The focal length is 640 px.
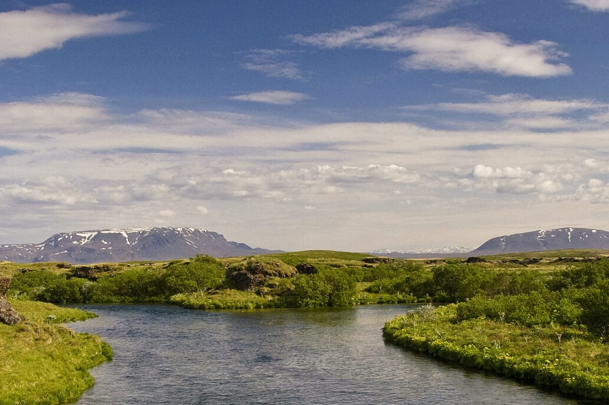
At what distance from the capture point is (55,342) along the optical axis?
54.7 m

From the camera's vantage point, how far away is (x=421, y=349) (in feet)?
206

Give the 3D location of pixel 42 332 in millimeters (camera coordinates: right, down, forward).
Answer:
(-23907, 12075, 55699)

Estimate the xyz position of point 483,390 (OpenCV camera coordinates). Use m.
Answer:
(12.55, 13.55, 44.50)

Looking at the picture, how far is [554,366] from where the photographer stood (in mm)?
46611

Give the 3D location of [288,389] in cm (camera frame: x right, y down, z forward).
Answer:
(-120, 1369, 4440)

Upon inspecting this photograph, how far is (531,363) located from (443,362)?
9.58 metres

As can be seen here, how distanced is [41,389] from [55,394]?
1.15 metres

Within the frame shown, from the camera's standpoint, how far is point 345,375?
164 feet

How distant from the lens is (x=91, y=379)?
45978mm

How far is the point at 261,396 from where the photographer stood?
42230mm

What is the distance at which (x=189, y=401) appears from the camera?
40779mm

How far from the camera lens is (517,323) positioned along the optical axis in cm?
7397

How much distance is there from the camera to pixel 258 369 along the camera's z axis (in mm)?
52861
